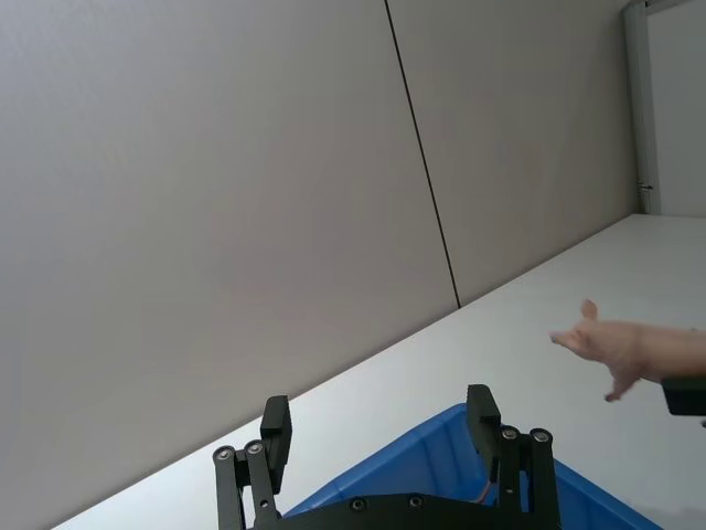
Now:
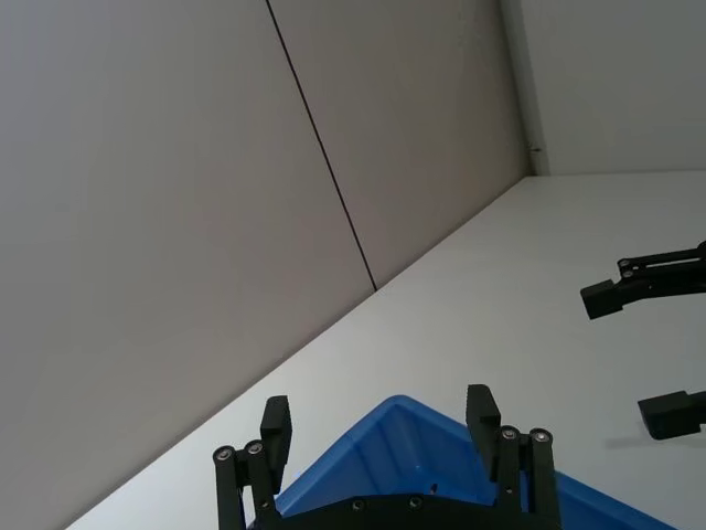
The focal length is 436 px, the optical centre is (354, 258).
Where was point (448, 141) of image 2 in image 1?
[551, 171]
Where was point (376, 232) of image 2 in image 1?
[467, 252]
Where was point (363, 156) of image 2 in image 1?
[463, 178]
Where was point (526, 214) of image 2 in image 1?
[627, 252]
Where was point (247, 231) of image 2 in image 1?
[348, 237]
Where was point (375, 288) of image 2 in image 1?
[459, 305]
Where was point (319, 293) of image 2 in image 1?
[405, 302]
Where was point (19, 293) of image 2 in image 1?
[164, 265]
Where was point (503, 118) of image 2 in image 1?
[614, 152]
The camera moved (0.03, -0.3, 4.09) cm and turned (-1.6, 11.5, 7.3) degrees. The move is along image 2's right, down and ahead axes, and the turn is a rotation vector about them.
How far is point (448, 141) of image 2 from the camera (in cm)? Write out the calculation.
Same point in image 1: (551, 171)
Lens distortion: small
Without the rotation = (551, 171) rotated by (1.6, -11.5, -7.3) degrees = (442, 147)
Parallax in x = 442 - 448 = -6 px, too small to triangulate
Depth ~ 68.9 cm
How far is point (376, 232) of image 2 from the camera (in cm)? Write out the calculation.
Same point in image 1: (467, 252)
Lens distortion: small
Without the rotation = (467, 252) rotated by (1.6, -11.5, -7.3) degrees = (375, 232)
Parallax in x = 375 - 376 = -1 px, too small to triangulate
Depth ~ 61.6 cm
